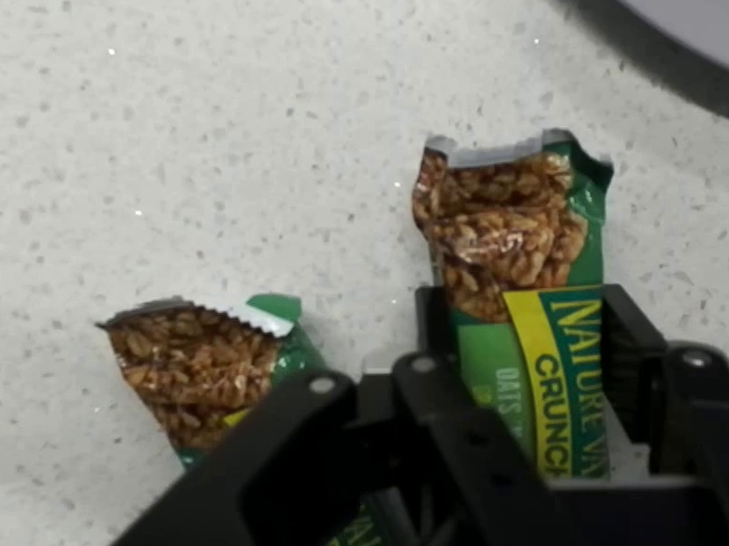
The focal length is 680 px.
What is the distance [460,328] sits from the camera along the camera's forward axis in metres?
0.15

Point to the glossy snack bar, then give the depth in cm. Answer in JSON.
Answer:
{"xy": [517, 250], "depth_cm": 15.2}

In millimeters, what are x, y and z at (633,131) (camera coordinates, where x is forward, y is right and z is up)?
(182, 73, 39)

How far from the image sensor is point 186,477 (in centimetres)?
9.9

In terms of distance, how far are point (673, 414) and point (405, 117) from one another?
4.17 inches

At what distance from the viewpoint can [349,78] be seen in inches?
7.19

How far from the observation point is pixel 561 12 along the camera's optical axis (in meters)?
0.18

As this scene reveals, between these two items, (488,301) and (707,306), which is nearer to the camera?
(488,301)

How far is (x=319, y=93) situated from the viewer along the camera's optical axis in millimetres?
184

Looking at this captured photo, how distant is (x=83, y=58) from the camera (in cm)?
18.4

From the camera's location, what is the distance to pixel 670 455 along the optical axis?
4.51 inches

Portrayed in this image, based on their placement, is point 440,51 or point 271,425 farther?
point 440,51

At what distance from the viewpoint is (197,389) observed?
16.7cm

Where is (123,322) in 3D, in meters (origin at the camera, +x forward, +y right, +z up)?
(0.168, -0.058, -0.012)

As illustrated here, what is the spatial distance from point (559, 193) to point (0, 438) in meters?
0.17

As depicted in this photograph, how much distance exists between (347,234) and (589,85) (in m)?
0.08

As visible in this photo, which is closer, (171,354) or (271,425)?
(271,425)

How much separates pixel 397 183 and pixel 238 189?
43 mm
